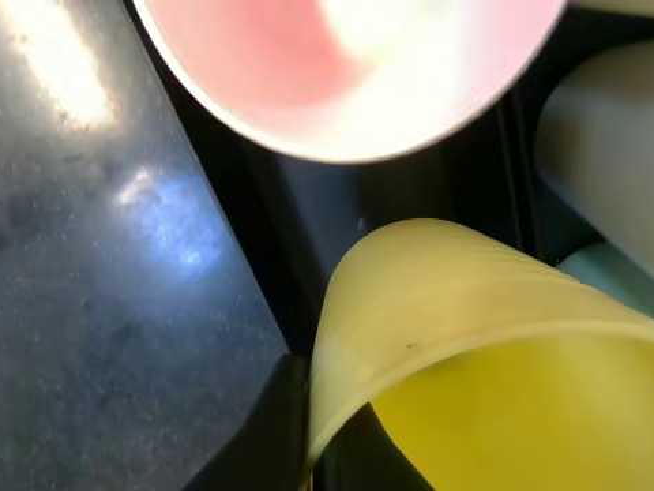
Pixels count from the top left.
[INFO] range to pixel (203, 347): 19.8 cm
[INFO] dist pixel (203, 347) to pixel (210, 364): 1.0 cm
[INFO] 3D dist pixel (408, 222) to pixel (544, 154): 5.5 cm
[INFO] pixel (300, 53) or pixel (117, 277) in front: pixel (300, 53)
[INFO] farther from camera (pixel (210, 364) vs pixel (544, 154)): pixel (210, 364)
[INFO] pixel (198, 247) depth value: 18.0 cm
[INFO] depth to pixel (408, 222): 18.1 cm
